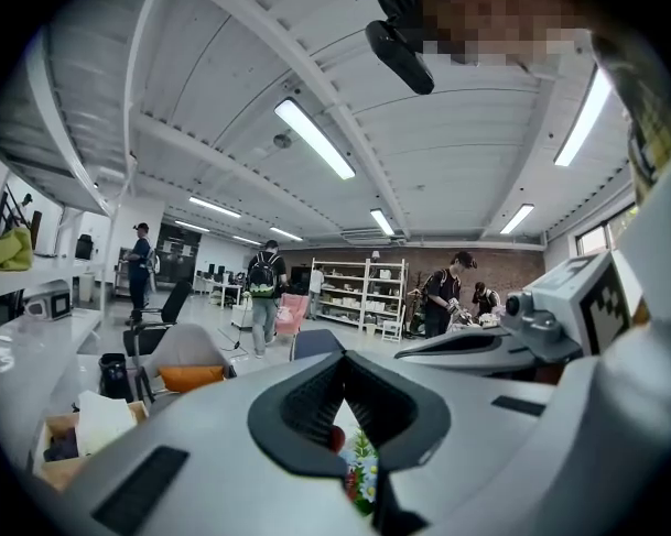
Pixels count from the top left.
From where this photo was taken, how far away is the spot at pixel (x=487, y=273)? Answer: 3.43 m.
As seen in the photo, which lies farther from the camera: the spot at pixel (x=312, y=165) or the spot at pixel (x=255, y=189)? Answer: The spot at pixel (x=255, y=189).
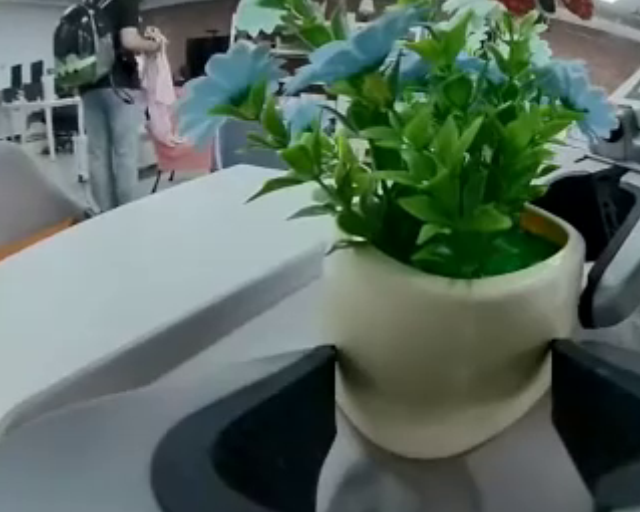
From where this photo was taken, how far away is the spot at pixel (x=632, y=39)? Answer: 2.16 m.
As seen in the photo, which lies farther from the camera: the spot at pixel (x=626, y=29) or the spot at pixel (x=604, y=35)? Answer: The spot at pixel (x=604, y=35).
